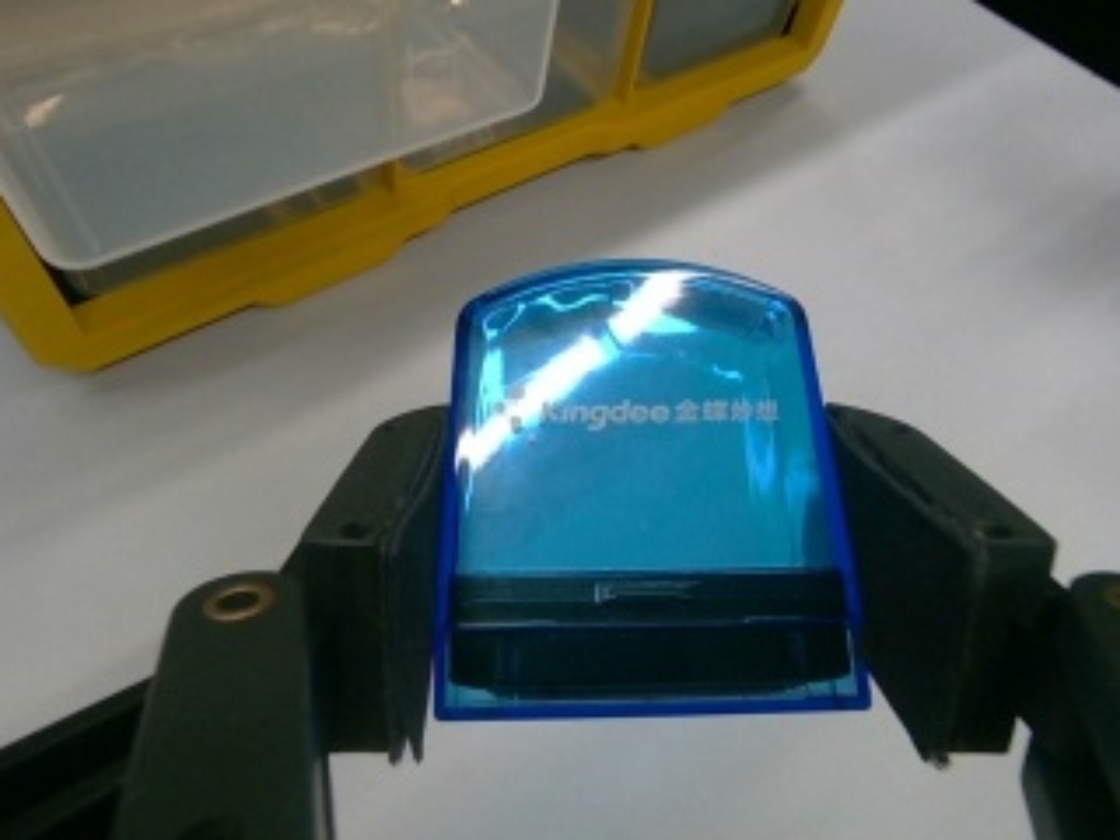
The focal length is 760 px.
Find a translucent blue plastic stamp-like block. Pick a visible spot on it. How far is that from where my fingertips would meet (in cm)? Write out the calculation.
Where the fingertips would meet: pixel (621, 470), depth ~ 11.4 cm
Translucent blue plastic stamp-like block: pixel (645, 575), depth ~ 8.5 cm
Forward = object depth - fingertip depth = 8.5 - 11.4 = -2.9 cm
Right of the fingertips ~ 0.0 cm
Down from the fingertips ~ 1.0 cm
Distance = sqrt(forward**2 + right**2 + down**2) = sqrt((-2.9)**2 + 0.0**2 + 1.0**2) = 3.1 cm
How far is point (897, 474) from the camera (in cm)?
8.3
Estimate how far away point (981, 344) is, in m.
0.32
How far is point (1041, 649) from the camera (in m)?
0.07
